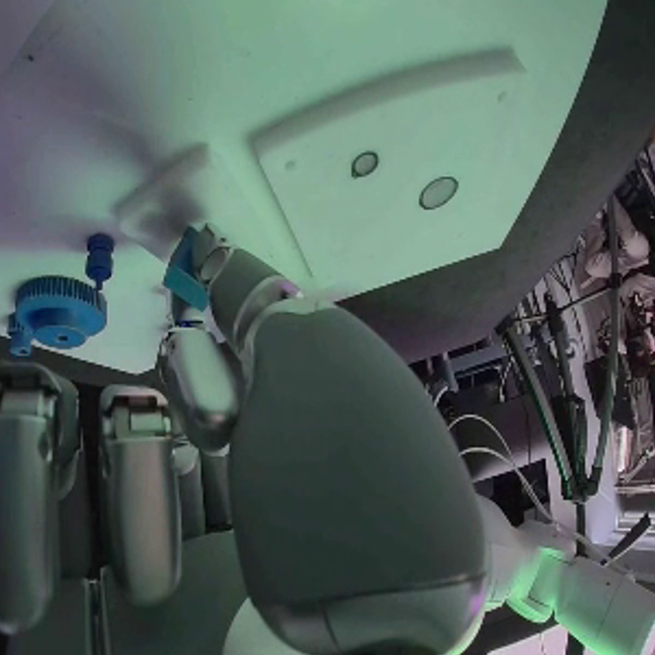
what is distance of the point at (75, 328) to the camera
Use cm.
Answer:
roughly 13.0 centimeters
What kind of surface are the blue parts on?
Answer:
They are on a smooth, pale tabletop.
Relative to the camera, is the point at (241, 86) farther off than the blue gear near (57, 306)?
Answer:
no
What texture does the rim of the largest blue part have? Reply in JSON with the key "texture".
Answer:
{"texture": "ridged teeth"}
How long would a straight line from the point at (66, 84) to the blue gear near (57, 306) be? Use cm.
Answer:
roughly 11.5 centimeters
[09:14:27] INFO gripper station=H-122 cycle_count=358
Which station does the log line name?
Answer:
The log line names station H-122.
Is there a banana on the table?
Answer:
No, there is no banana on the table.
